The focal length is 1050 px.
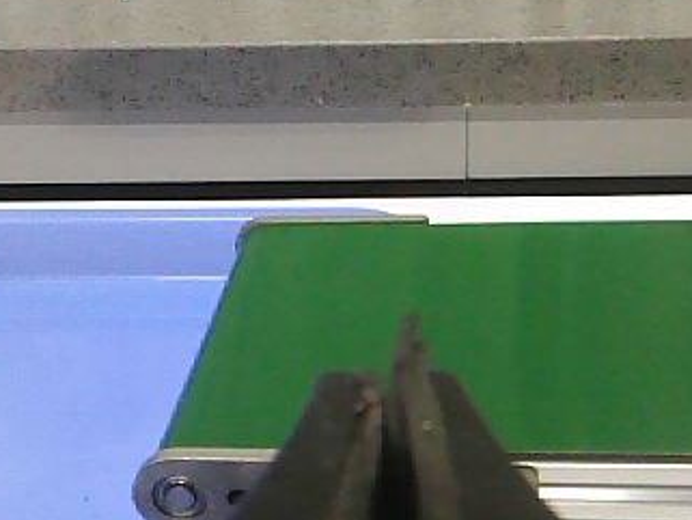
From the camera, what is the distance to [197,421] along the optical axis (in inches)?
12.81

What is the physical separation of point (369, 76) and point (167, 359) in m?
0.207

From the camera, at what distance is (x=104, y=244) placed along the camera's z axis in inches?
21.35

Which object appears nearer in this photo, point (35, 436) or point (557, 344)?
point (557, 344)

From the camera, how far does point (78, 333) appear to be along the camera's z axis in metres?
0.499

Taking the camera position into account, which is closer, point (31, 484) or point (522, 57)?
point (31, 484)

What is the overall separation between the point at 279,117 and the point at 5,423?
0.248 metres

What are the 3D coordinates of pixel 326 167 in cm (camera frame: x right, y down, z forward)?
(-1.2, -5.5, 63.0)

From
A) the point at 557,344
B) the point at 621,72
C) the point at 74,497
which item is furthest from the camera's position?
the point at 621,72

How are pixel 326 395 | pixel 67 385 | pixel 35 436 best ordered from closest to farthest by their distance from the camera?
1. pixel 326 395
2. pixel 35 436
3. pixel 67 385

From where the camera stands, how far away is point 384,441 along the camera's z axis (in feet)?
0.382

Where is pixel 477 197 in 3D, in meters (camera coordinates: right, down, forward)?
(0.079, -0.038, 0.631)

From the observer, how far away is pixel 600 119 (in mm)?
593

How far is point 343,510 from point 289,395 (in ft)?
0.823

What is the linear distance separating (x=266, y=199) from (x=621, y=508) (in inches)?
15.09

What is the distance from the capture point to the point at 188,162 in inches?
25.04

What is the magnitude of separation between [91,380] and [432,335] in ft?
0.569

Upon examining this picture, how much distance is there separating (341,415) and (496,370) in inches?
9.48

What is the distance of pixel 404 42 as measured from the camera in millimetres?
578

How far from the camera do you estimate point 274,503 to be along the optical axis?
9.0cm

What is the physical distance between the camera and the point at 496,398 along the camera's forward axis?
328 mm

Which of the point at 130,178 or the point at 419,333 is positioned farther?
the point at 130,178

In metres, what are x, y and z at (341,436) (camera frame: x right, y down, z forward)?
(0.000, 0.017, 0.102)
